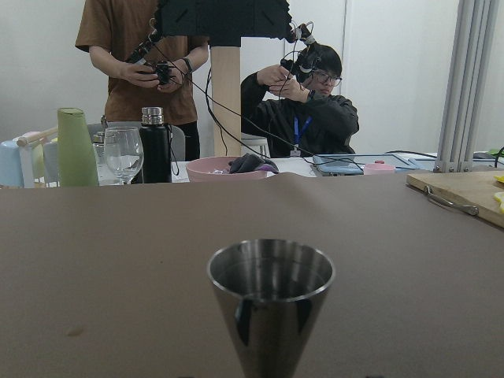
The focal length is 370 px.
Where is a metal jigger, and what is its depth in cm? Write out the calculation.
Position in the image: (272, 283)
Opposite edges: (259, 239), (300, 354)
Span in the image = sqrt((300 - 259)^2 + (354 - 239)^2) = 122 px
Physical span: about 4.8 cm
Depth = focal length * physical span / span in the image = 370 * 4.8 / 122 = 14.6 cm
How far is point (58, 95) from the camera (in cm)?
232.1
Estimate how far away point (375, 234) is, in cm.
45.6
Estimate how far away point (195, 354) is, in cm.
25.5
